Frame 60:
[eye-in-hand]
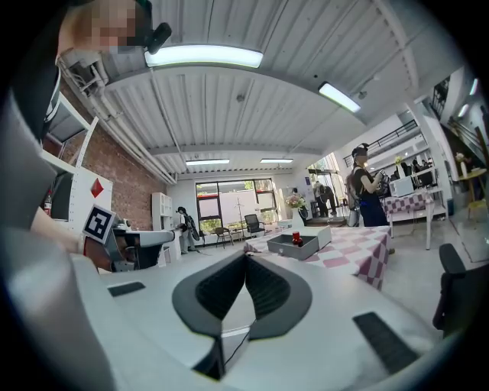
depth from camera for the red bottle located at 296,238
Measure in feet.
1.5

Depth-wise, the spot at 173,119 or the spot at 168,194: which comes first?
spot at 173,119

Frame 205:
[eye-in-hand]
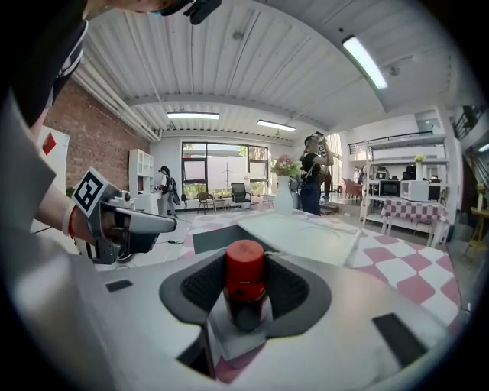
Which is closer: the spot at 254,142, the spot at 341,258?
spot at 341,258

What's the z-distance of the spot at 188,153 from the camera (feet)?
13.4

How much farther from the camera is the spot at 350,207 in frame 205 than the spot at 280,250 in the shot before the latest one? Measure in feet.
7.7

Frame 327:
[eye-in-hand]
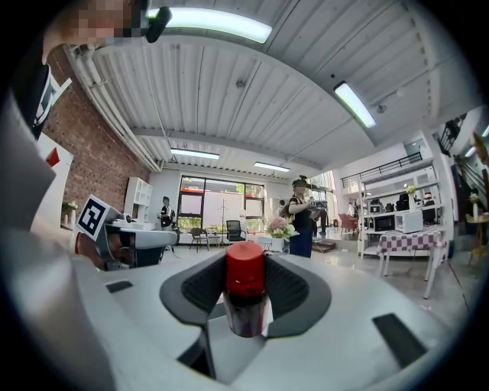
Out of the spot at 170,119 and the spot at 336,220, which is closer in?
spot at 170,119

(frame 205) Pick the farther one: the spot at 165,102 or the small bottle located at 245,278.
spot at 165,102

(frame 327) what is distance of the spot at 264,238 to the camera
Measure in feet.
6.5

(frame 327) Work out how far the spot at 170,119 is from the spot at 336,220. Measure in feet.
30.1

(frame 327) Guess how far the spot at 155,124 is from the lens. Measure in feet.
6.6

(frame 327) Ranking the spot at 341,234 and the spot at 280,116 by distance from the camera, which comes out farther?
spot at 341,234

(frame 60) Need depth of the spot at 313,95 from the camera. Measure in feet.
4.8

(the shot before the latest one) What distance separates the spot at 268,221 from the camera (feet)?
0.9

